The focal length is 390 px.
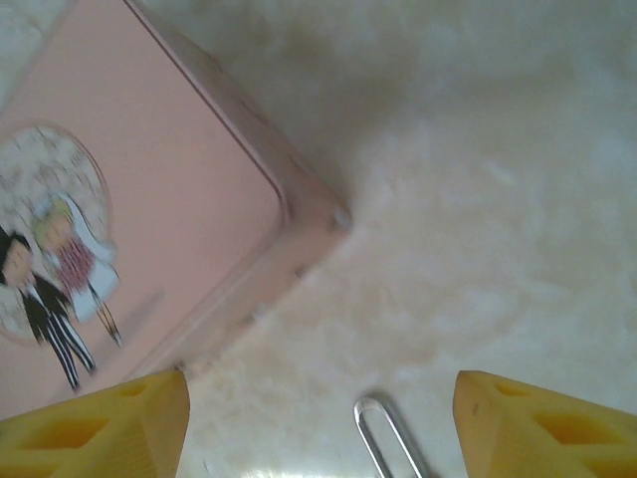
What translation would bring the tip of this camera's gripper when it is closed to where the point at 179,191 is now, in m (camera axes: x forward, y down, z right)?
(0.077, -0.058, -0.061)

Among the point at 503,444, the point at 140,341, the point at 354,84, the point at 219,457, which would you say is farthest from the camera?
the point at 219,457

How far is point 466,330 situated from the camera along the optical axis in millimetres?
206

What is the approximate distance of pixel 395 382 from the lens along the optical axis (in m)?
0.218

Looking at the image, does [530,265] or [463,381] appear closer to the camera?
[463,381]

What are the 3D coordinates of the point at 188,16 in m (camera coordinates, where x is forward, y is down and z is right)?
(0.280, -0.164, -0.094)

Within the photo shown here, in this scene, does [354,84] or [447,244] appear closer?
[447,244]

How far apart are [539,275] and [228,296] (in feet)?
0.496

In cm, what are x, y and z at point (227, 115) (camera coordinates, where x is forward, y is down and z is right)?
(16.5, -5.4, -3.9)

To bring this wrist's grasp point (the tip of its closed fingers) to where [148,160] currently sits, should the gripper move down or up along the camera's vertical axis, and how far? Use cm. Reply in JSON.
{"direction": "up", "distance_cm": 7.3}

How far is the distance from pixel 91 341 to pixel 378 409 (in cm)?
15.5

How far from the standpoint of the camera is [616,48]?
0.185m

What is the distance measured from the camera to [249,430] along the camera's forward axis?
252 mm

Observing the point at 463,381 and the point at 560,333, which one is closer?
the point at 463,381

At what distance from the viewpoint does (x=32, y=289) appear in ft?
0.675

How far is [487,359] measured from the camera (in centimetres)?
20.1

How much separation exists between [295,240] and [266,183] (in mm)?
29

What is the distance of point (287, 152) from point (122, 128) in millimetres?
81

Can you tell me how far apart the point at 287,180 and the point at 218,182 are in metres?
0.029

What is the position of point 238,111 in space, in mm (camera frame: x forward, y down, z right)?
(188, -64, -39)

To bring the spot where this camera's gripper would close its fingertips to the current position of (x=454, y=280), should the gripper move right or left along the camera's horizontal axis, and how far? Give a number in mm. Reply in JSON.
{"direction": "right", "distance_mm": 72}

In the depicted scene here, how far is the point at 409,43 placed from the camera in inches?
8.69

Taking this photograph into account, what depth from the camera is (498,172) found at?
0.202 meters

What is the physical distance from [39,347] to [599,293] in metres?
0.282

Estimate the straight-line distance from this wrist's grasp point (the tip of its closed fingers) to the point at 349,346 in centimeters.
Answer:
13.9

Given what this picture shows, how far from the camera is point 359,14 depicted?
9.15 inches

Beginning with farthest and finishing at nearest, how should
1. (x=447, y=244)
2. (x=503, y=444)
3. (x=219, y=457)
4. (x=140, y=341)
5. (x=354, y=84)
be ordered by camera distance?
1. (x=219, y=457)
2. (x=354, y=84)
3. (x=447, y=244)
4. (x=140, y=341)
5. (x=503, y=444)
